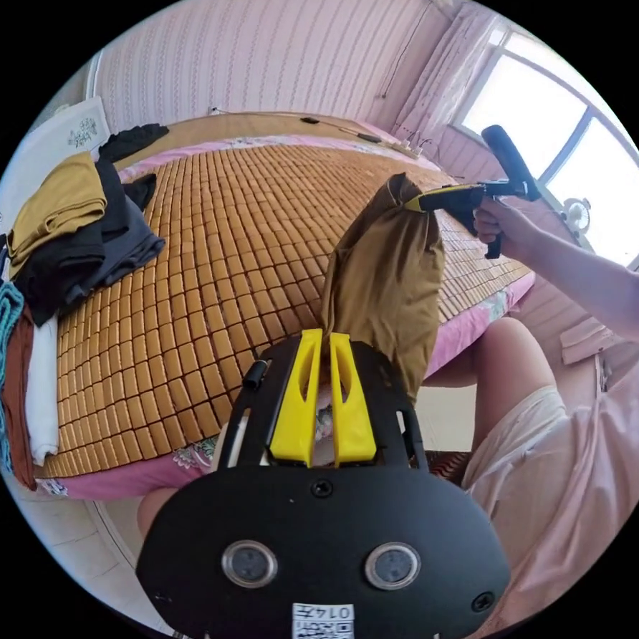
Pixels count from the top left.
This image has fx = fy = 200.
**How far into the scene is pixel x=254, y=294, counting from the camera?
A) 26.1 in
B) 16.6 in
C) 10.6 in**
C

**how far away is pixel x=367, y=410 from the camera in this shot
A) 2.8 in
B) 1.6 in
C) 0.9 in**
A

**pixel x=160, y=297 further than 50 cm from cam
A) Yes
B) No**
B

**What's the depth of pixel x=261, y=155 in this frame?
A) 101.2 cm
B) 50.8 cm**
B

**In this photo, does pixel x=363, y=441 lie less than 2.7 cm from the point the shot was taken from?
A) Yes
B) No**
B

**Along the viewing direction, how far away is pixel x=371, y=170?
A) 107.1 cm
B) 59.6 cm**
B

